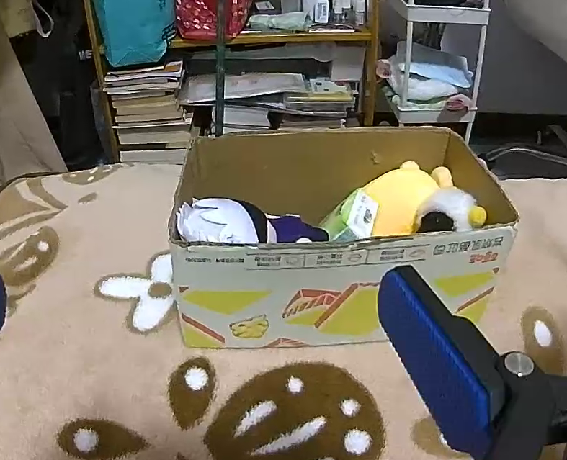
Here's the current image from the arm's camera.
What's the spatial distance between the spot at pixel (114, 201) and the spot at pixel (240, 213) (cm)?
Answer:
25.4 cm
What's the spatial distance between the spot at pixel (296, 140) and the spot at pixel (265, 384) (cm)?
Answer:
20.5 cm
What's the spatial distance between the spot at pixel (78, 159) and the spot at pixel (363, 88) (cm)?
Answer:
81.6 cm
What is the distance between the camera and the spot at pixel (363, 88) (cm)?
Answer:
110.5 cm
